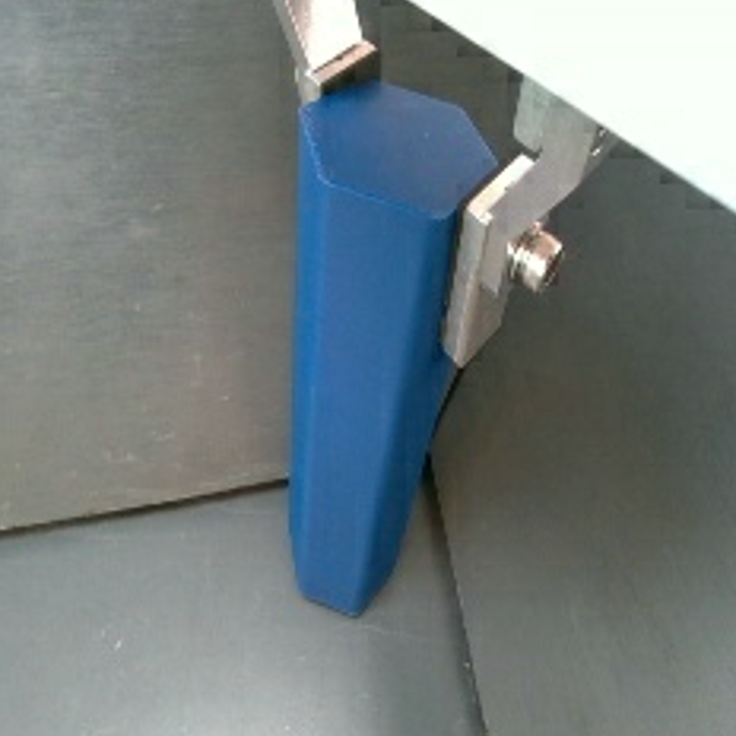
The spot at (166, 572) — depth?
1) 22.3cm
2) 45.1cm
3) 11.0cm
1)
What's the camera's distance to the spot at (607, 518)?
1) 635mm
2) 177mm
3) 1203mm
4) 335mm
2)
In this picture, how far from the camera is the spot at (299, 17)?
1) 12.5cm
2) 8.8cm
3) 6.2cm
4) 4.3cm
1)
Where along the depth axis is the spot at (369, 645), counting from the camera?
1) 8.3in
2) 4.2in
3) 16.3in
1)
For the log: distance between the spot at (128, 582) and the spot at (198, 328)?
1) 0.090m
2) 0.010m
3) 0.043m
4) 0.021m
1)
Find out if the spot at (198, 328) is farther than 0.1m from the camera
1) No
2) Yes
2)
